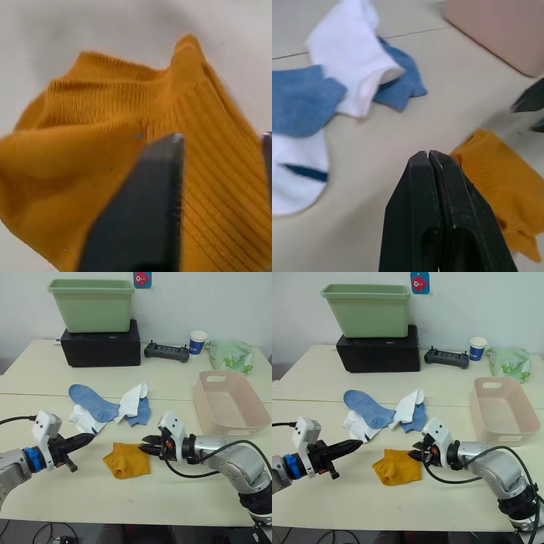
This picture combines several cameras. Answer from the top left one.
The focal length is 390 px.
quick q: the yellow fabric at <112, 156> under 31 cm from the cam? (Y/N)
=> Y.
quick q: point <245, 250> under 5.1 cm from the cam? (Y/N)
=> N.
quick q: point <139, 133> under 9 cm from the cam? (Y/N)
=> N.
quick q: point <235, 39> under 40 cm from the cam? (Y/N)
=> Y.
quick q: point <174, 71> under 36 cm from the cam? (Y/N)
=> Y.
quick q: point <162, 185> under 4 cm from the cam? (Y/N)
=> N.
